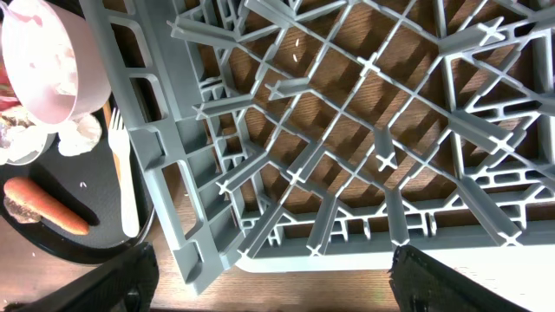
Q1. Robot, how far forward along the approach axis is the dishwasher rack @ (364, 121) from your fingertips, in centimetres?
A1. 15.8

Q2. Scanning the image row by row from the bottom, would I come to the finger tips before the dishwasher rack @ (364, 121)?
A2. yes

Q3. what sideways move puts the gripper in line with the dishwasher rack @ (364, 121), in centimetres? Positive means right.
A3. +7.5

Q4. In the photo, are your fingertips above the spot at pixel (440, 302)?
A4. yes

